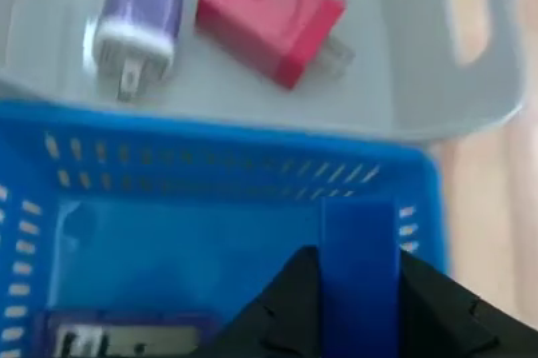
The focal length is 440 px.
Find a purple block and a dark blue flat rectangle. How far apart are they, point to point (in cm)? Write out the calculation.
Purple block: at (133, 18), depth ≈ 16.6 cm
Dark blue flat rectangle: at (355, 261), depth ≈ 9.3 cm
Offset in the image plane ≈ 11.2 cm
Depth offset = 16.6 − 9.3 = 7.3 cm
Straight-line distance = √(offset in the image plane² + depth offset²) = √(11.2² + 7.3²) = 13.4 cm
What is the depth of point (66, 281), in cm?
15.9
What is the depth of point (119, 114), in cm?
12.4
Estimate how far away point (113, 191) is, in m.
0.166
